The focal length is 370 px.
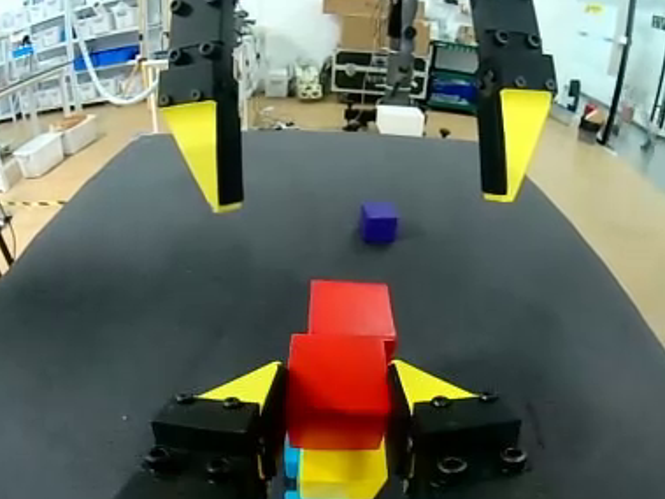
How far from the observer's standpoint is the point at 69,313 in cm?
26.5

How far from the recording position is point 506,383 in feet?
0.767

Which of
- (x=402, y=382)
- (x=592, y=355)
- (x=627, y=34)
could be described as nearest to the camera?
(x=402, y=382)

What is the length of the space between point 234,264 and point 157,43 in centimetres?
449.9

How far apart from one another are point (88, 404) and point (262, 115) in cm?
335.0

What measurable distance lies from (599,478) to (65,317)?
428mm

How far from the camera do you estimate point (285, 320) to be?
0.283 metres

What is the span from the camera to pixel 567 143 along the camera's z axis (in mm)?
3139

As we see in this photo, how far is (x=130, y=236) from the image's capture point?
360 mm

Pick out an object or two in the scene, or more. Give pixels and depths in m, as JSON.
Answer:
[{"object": "red cube", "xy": [339, 371], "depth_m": 0.104}]

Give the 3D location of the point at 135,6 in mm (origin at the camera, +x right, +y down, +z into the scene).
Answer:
(-2303, -2737, 3133)

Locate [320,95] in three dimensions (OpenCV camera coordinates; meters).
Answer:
(-0.138, -1.583, 3.608)

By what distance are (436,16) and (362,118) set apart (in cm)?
180.3

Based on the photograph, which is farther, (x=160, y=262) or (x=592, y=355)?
(x=160, y=262)

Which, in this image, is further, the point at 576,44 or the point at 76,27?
the point at 576,44

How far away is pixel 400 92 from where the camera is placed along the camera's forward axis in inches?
94.30

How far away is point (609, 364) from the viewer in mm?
236

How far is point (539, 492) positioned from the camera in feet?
0.165
